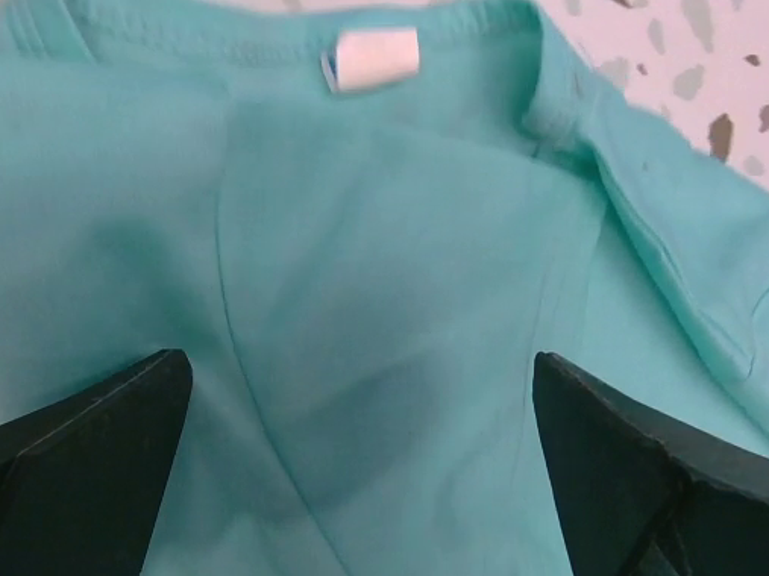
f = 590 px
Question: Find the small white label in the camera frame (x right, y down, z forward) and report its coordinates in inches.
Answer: (-0.3, -2.4, 6.9)

